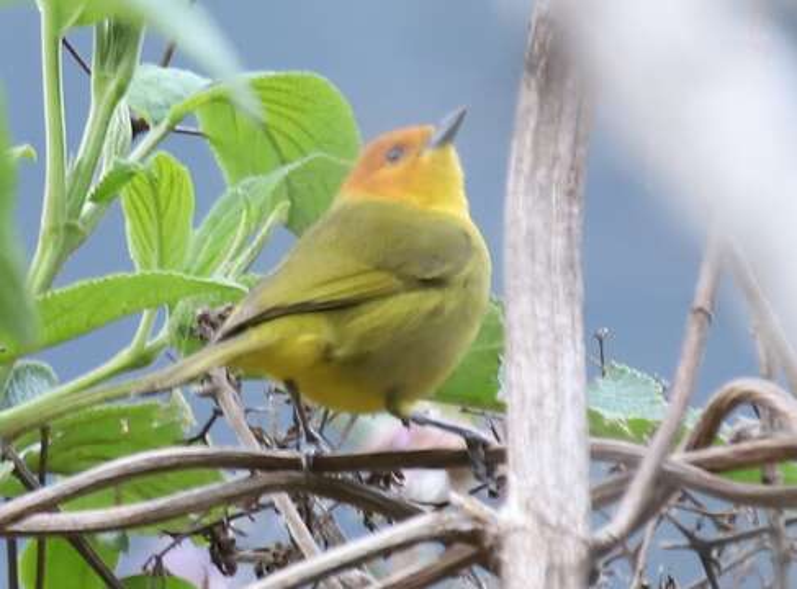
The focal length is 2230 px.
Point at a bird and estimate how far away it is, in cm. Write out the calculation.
Position in the image: (364, 288)
Edges: (85, 396), (465, 193)
Span in the image = √((465 − 85)² + (396 − 193)²) = 431 px
True span ≈ 14.1 cm
Distance from the camera = focal length × true span ÷ span in the image = 2230 × 14.1 ÷ 431 = 73.0 cm
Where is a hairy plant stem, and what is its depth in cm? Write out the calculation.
Position in the image: (54, 157)
Edges: (45, 288), (51, 7)
Span in the image = √((51 − 45)² + (288 − 7)²) = 281 px
True span ≈ 7.8 cm
Distance from the camera = focal length × true span ÷ span in the image = 2230 × 7.8 ÷ 281 = 61.9 cm
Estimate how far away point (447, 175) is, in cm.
93.2
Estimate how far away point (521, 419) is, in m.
0.455
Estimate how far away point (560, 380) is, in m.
0.461
